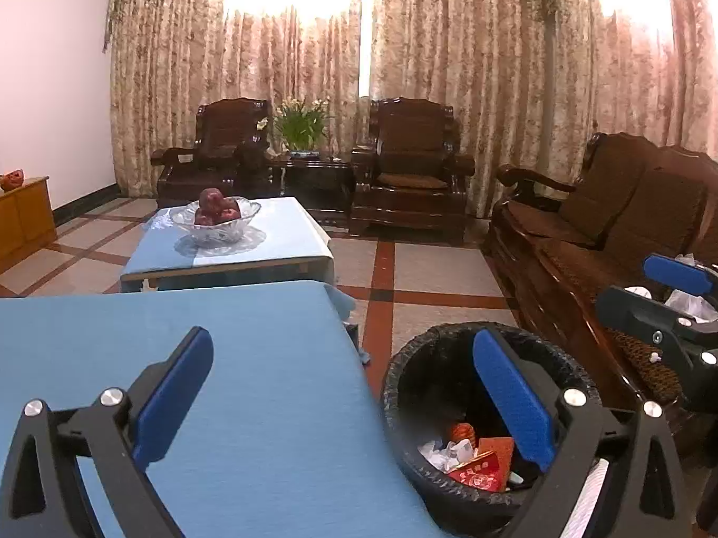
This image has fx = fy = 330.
(1) Starting your eye at the plant in the image and moving it to the red packet located at (x=479, y=471), does your gaze move left or right?
Solution: right
(2) If the red packet located at (x=479, y=471) tows the plant behind it, which way is the pair heading in the image, left or right?
Solution: right
(3) Assuming the plant and the black liner were identical in real size, which would cover fewer pixels, the plant or the black liner?
Solution: the plant
(4) Does the red packet located at (x=479, y=471) fail to be farther from the lens than the plant?
Solution: yes
